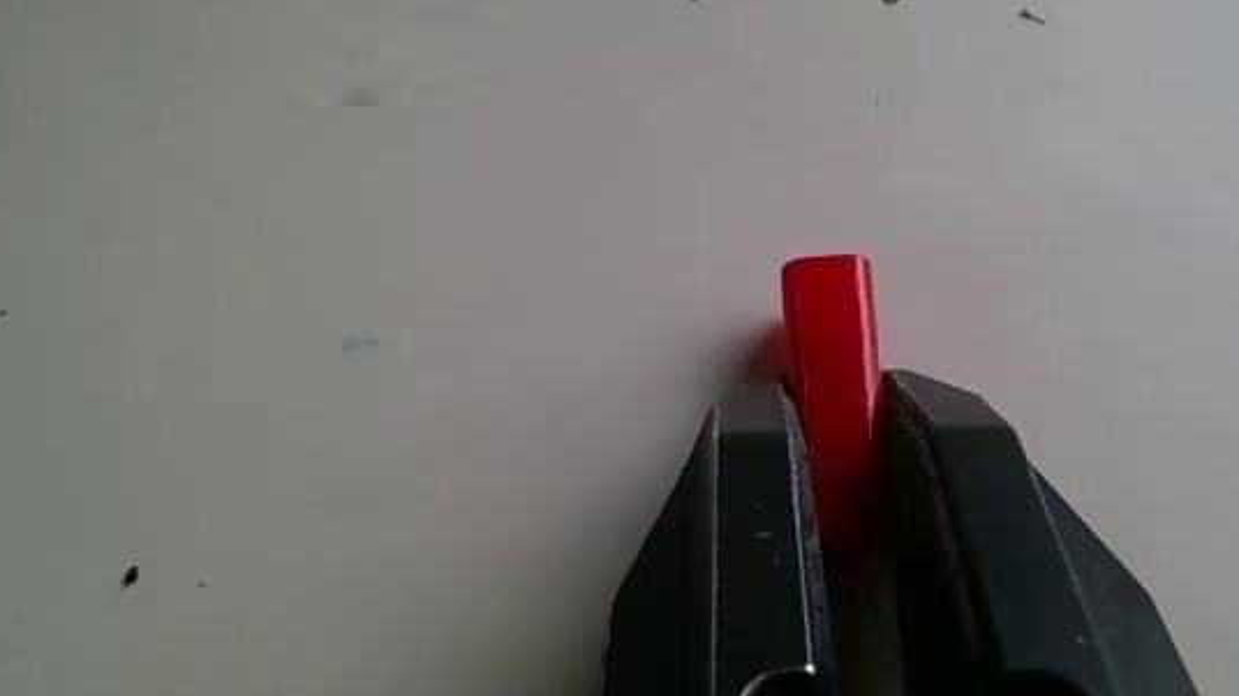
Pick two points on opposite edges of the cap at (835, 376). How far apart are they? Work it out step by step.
Physical size ≈ 3.2 cm
Endpoints: (823, 255), (852, 545)
Apparent size = √((852 − 823)² + (545 − 255)²) = 291 px
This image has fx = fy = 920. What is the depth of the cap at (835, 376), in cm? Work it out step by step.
Distance from the camera = focal length × physical size / apparent size = 920 × 3.2 / 291 = 10.1 cm
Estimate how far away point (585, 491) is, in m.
0.101
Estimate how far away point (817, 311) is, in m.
0.099
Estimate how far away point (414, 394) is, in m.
0.109
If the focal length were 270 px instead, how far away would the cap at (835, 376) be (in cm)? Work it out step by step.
Distance from the camera = focal length × physical size / apparent size = 270 × 3.2 / 291 = 3.0 cm
